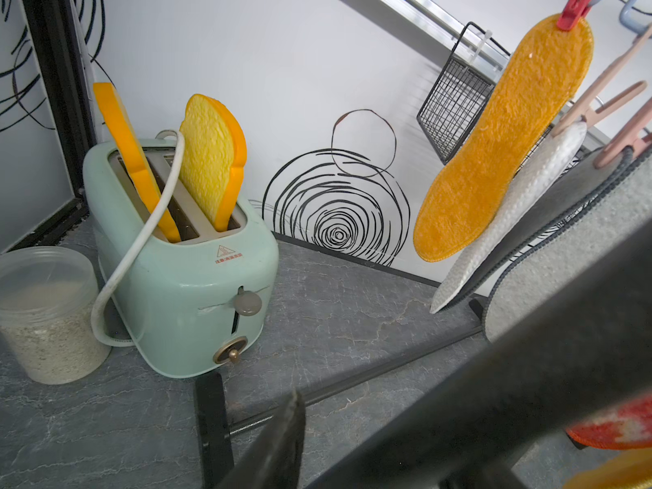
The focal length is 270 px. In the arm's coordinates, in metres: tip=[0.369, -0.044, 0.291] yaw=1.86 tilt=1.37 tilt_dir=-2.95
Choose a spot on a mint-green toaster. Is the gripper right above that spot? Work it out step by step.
Mint-green toaster: at (191, 287)
Spot straight below the gripper: below the image
Offset right in the image ≈ -0.103 m
Offset up in the image ≈ 0.117 m
Image right, in the arm's axes = (cos(yaw), sin(yaw)) = (cos(1.86), sin(1.86)) = (-0.285, 0.958)
Image up, in the arm's axes = (-sin(yaw), cos(yaw)) = (-0.958, -0.285)
Move = offset right · image right + offset up · image up = -0.103 · (-0.285, 0.958) + 0.117 · (-0.958, -0.285) = (-0.083, -0.132) m
New position = tip + move = (0.369, -0.044) + (-0.083, -0.132) = (0.286, -0.176) m
Distance to move = √((-0.083)² + (-0.132)²) = 0.156 m
Lined up (within 0.02 m)? 0.156 ≥ 0.02, so no
